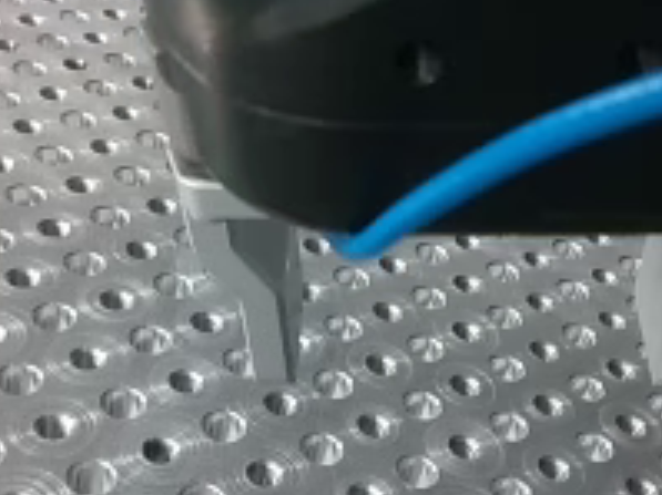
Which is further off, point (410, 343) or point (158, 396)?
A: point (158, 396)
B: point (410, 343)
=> B
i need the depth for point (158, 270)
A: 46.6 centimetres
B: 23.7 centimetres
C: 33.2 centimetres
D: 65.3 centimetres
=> B
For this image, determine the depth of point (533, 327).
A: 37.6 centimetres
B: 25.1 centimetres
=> B
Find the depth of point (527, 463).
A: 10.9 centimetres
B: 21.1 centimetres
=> B
